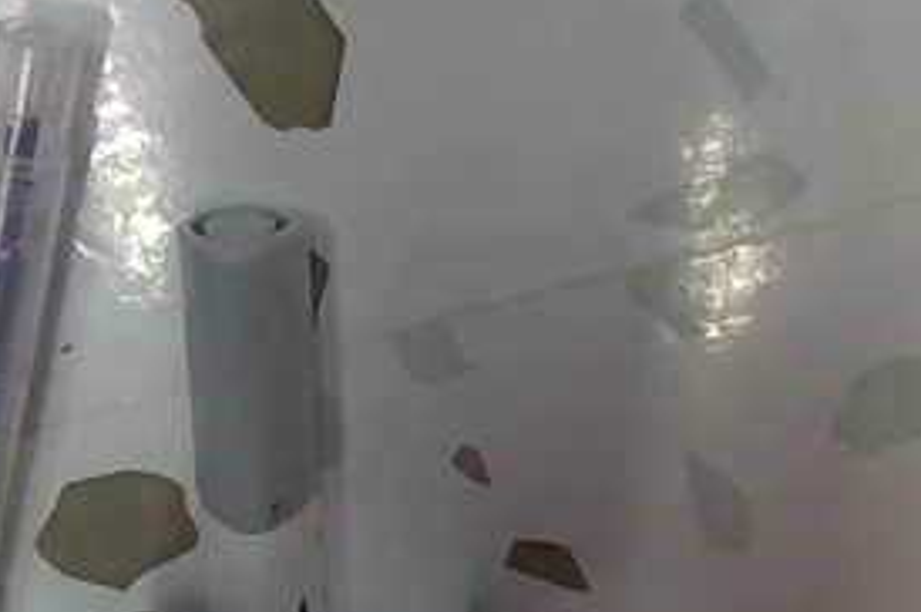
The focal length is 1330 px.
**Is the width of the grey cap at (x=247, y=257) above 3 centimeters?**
no

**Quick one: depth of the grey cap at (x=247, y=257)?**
around 12.2 centimeters

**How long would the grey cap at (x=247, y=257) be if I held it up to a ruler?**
around 3.3 centimeters

